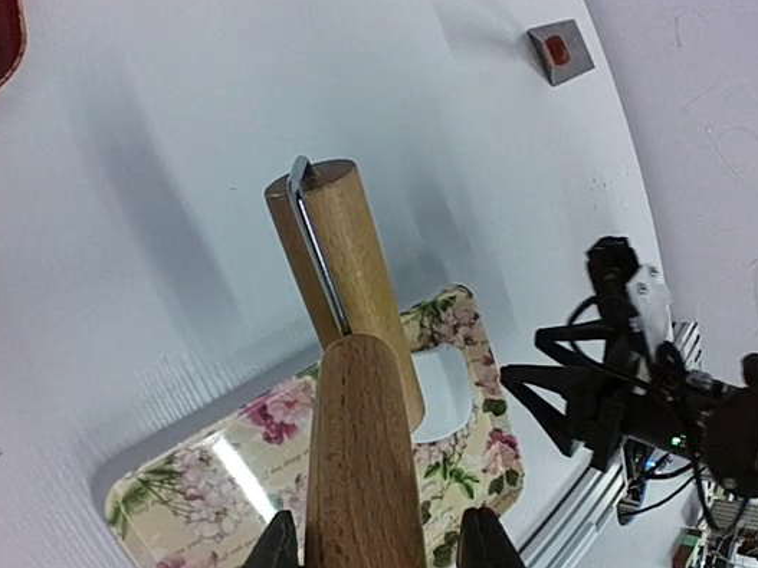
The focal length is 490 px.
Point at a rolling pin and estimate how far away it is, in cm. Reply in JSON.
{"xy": [332, 199], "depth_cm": 13.7}
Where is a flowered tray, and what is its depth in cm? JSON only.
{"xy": [189, 515], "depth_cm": 24.8}
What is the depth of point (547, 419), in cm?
32.8
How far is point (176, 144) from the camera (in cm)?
25.8
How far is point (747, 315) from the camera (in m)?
0.613
